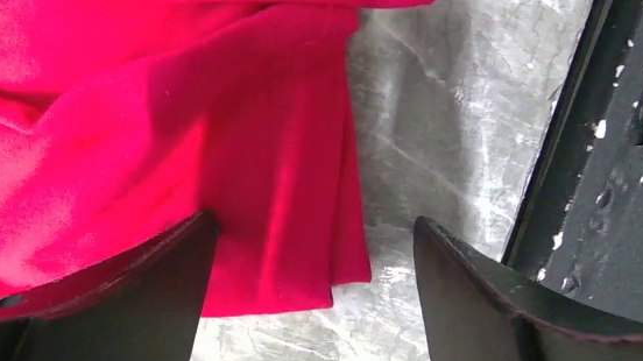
### How far left/right must the TCP travel to sit in line with the cloth at 155,34? Give it in centimetres. Answer in JSON. Positive means right.
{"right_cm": -4}

### How far forward until the jaws are level with the cloth at 155,34? Give it in centimetres. Answer in JSON.
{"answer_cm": 3}

